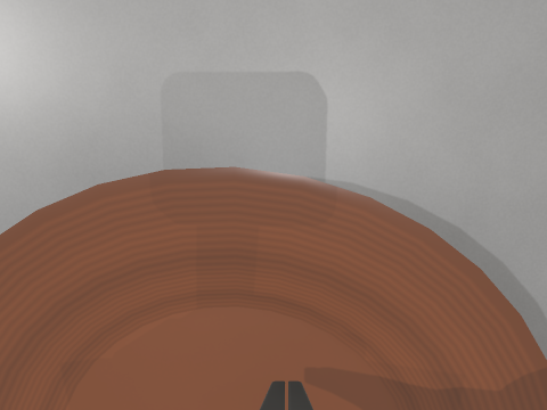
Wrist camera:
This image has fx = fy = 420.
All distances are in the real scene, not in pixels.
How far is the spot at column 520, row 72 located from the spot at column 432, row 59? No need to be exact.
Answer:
About 2 centimeters.
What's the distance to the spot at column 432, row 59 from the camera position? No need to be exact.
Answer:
About 11 centimeters.
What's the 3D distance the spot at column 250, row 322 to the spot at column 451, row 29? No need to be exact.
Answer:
About 10 centimeters.
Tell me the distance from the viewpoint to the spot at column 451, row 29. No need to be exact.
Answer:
About 11 centimeters.
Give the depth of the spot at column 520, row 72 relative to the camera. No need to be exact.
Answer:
About 11 centimeters.
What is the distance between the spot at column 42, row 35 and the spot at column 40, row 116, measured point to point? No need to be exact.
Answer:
About 2 centimeters.
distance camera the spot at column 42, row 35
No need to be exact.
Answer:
About 11 centimeters.
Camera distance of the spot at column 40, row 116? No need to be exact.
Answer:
About 11 centimeters.
